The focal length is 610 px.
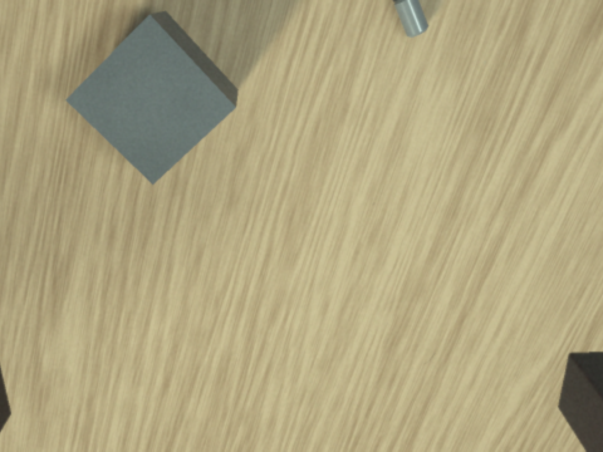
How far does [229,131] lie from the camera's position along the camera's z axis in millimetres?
246

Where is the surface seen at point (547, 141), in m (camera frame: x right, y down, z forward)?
(0.101, -0.035, 0.258)

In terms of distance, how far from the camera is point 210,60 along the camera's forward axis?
232 millimetres

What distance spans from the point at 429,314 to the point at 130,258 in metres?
0.14

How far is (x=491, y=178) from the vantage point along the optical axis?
0.859ft

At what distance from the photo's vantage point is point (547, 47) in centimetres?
24.4

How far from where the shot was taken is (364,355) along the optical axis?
288 millimetres

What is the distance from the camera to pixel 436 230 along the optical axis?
268mm

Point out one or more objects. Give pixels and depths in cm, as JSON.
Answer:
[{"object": "block", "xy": [155, 96], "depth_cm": 20.0}]

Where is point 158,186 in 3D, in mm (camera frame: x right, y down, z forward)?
(-59, -16, 252)

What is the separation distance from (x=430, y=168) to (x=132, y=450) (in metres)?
0.20

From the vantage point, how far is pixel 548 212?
269 millimetres

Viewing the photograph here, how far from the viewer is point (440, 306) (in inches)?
11.11

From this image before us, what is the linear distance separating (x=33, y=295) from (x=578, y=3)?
0.25 m

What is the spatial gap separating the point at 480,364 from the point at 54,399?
20.2cm
